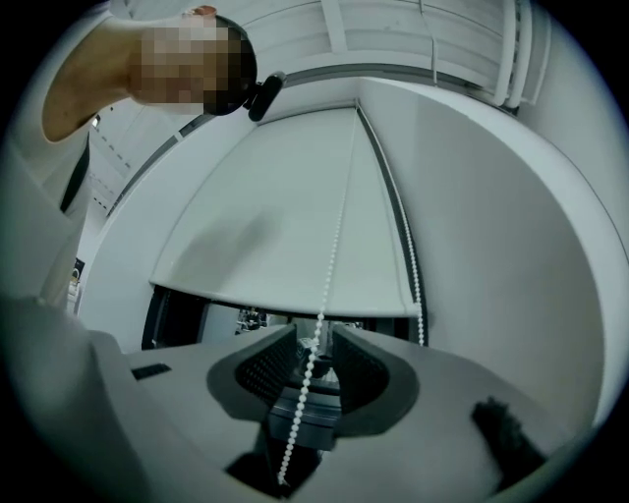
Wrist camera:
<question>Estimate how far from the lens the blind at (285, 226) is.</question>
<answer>Approximately 30.8 centimetres</answer>
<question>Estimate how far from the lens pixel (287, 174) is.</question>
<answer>Approximately 41.1 centimetres</answer>
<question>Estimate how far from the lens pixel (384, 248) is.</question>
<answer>Approximately 24.4 centimetres</answer>
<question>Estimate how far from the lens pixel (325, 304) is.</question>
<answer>Approximately 21.6 centimetres</answer>
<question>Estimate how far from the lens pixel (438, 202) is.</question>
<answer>Approximately 17.1 centimetres</answer>
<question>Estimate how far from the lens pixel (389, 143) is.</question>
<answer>Approximately 34.9 centimetres</answer>
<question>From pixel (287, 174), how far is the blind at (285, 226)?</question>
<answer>Approximately 20.7 centimetres</answer>
